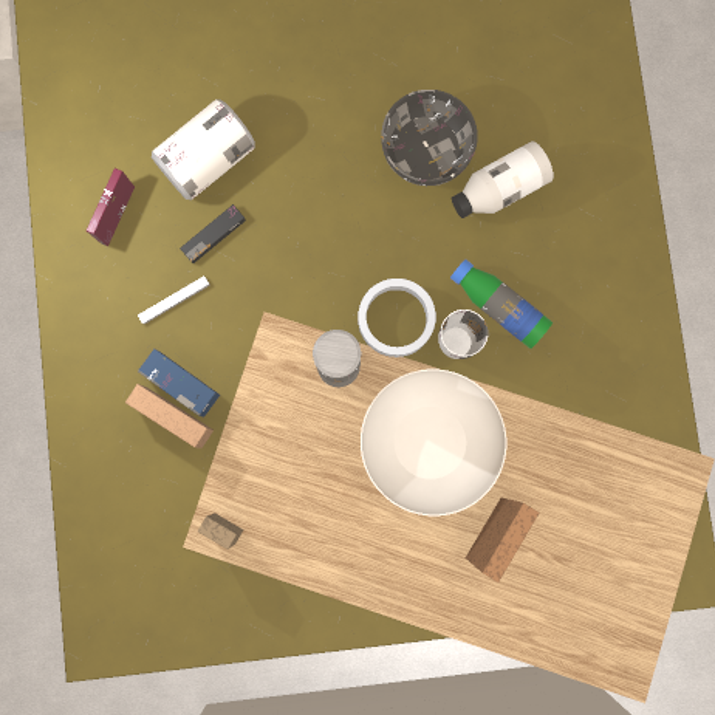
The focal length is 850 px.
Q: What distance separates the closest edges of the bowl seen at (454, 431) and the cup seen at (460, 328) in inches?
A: Approx. 0.7 in.
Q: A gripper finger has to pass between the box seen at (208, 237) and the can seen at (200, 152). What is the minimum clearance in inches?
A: Approx. 1.4 in.
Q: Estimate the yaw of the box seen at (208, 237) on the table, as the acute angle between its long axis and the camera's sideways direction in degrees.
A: Approx. 41 degrees.
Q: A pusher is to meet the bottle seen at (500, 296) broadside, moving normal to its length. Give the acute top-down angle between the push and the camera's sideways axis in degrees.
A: Approx. 53 degrees.
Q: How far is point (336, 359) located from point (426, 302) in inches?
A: Approx. 6.9 in.
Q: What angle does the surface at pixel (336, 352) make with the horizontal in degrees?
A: Approx. 0 degrees.
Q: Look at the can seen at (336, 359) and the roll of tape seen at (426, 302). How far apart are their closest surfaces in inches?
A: Approx. 0.7 in.
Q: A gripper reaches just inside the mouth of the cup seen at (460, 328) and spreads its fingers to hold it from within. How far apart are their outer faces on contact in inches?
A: Approx. 2.1 in.
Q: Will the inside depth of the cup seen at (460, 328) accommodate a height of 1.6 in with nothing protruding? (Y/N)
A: Y.
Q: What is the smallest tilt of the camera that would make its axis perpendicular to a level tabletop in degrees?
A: Approx. 7 degrees.
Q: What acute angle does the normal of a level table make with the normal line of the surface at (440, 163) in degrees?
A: Approx. 0 degrees.
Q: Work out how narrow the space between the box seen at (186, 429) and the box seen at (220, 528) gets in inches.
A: Approx. 3.2 in.
